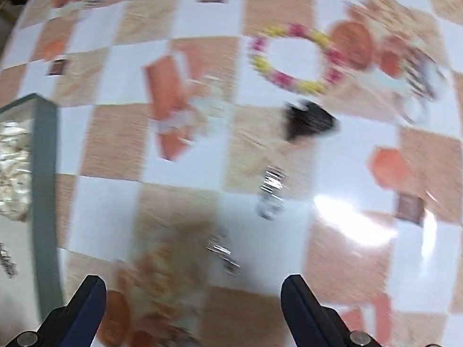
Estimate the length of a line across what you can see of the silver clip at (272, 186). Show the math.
Real size ~ 3.6 cm
Edges: (268, 219), (276, 167)
Apparent size = sqrt((276 - 268)**2 + (219 - 167)**2) = 53 px
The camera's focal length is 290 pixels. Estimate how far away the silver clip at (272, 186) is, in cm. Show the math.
Distance = focal length * real size / apparent size = 290 * 3.6 / 53 = 19.7 cm
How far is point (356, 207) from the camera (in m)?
0.176
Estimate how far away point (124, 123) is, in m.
0.235
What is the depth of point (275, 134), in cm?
19.8
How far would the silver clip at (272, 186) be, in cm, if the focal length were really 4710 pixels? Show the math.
Distance = focal length * real size / apparent size = 4710 * 3.6 / 53 = 319.9 cm
